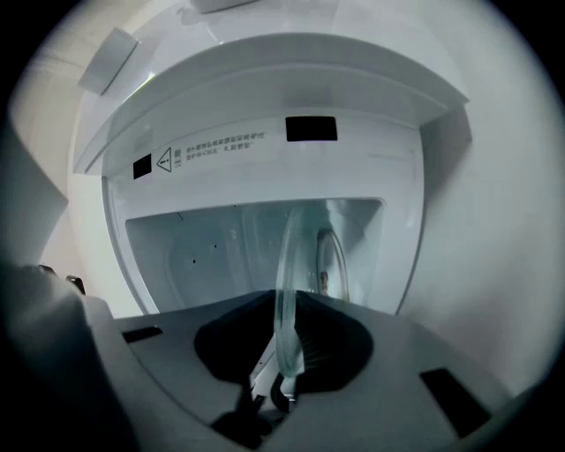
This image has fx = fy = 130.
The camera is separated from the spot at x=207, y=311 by 0.062 m.
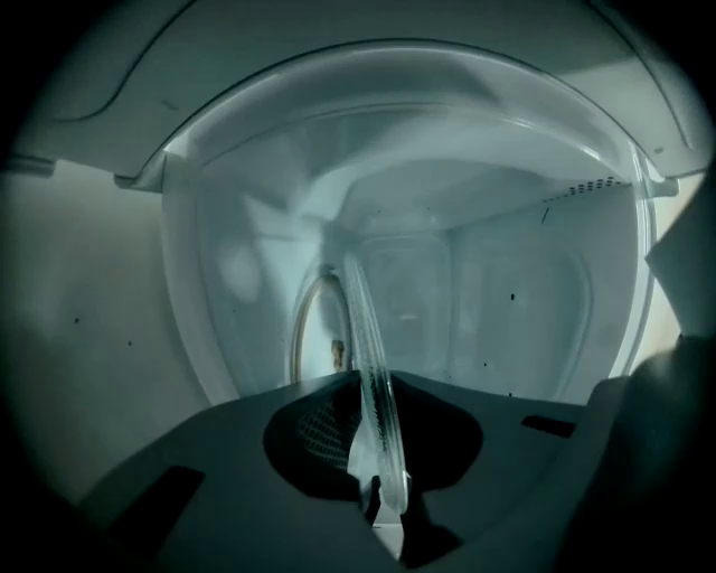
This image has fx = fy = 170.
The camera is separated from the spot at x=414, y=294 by 0.244 m.
